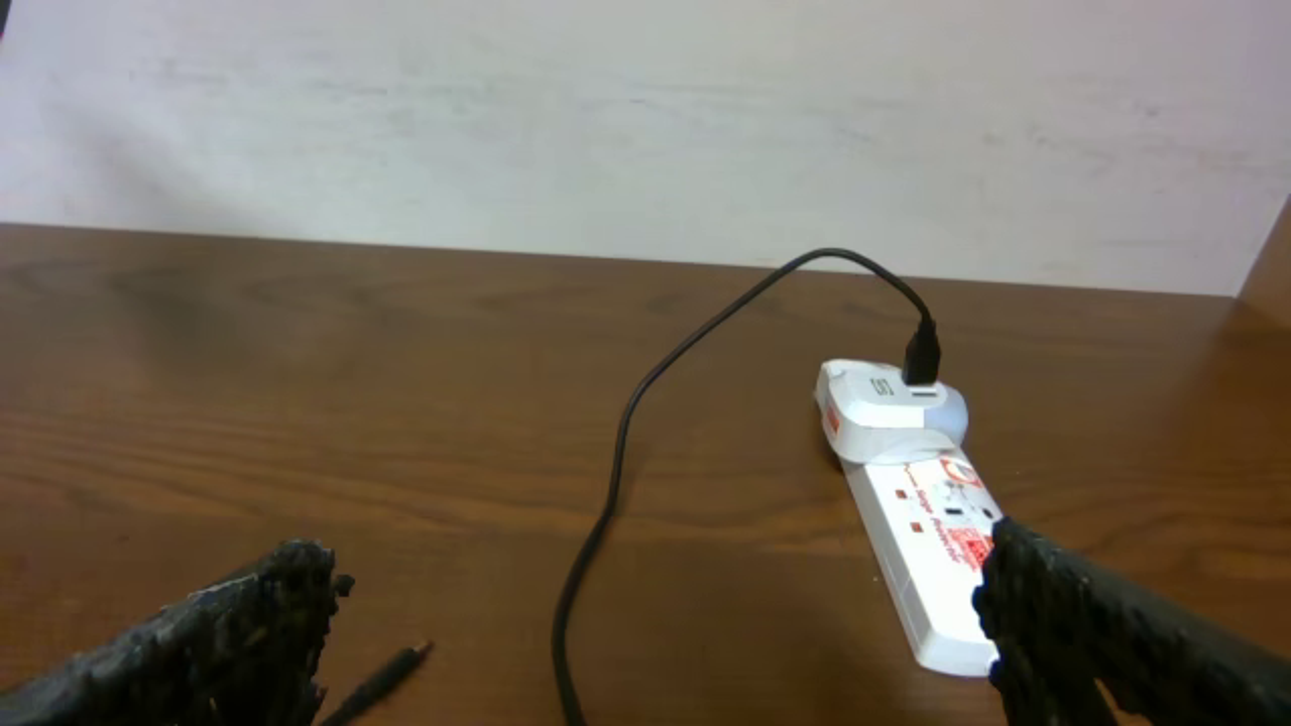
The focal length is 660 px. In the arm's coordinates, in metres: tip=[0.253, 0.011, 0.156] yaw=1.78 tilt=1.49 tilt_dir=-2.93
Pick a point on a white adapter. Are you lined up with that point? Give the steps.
White adapter: at (894, 424)
Going straight down, the gripper lands: below the picture
Offset right in the picture ≈ 0.136 m
Offset up in the picture ≈ 0.216 m
Picture right, in the arm's axes = (cos(yaw), sin(yaw)) = (cos(1.78), sin(1.78)) = (-0.208, 0.978)
Picture up, in the arm's axes = (-sin(yaw), cos(yaw)) = (-0.978, -0.208)
Move = offset right × picture right + offset up × picture up = 0.136 × (-0.208, 0.978) + 0.216 × (-0.978, -0.208) = (-0.240, 0.088) m
New position = tip + move = (0.253, 0.011) + (-0.240, 0.088) = (0.013, 0.099) m
Distance to move = √((-0.240)² + 0.088²) = 0.256 m
Lined up (within 0.02 m)? 0.256 ≥ 0.02, so no
